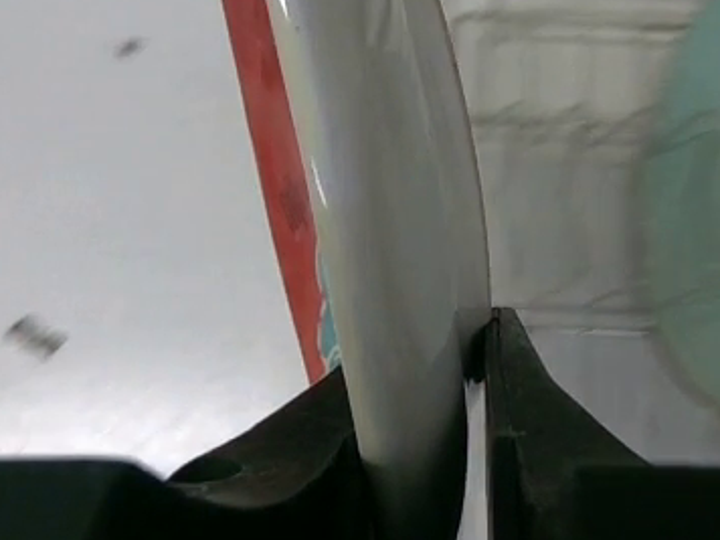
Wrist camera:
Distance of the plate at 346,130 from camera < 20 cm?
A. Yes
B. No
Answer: A
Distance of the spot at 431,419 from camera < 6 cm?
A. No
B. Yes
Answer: A
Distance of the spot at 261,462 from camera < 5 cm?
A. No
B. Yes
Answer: A
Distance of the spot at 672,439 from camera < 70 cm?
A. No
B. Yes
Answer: B
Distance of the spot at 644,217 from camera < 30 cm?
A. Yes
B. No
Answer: B
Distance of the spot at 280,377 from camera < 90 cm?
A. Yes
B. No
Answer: A
